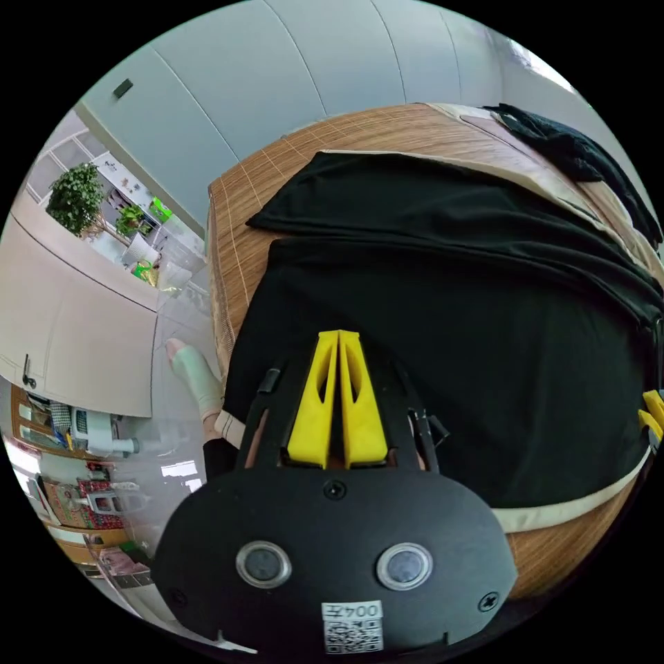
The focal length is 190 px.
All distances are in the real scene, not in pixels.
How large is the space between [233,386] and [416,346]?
0.657 feet

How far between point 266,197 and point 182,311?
5.215ft

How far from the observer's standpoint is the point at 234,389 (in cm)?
20.0

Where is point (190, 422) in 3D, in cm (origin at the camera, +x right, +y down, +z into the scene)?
(-99.9, 58.6, 104.7)

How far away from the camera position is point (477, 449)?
0.130 metres

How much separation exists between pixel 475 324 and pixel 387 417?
0.156 m

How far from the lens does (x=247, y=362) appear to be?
0.207m

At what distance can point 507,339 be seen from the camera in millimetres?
149

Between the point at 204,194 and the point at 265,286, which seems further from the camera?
the point at 204,194

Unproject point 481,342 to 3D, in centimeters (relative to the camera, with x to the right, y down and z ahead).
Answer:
(14.1, 0.5, 15.7)

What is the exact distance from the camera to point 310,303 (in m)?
0.211

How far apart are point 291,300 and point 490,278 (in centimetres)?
22.8

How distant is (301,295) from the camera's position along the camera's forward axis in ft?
0.711

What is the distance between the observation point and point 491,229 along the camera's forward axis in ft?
0.598

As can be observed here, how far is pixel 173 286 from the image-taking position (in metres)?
1.575

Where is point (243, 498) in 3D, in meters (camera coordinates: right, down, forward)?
(-0.027, 0.046, 0.041)

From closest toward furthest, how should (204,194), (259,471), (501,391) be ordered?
(259,471) → (501,391) → (204,194)

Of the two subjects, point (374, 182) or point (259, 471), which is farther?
point (374, 182)

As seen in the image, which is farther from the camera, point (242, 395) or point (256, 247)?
point (256, 247)

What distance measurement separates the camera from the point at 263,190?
1.106 feet

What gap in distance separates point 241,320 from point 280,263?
92 mm

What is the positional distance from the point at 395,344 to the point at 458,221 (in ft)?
0.621

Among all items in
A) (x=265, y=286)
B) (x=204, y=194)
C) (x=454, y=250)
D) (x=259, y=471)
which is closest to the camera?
(x=259, y=471)
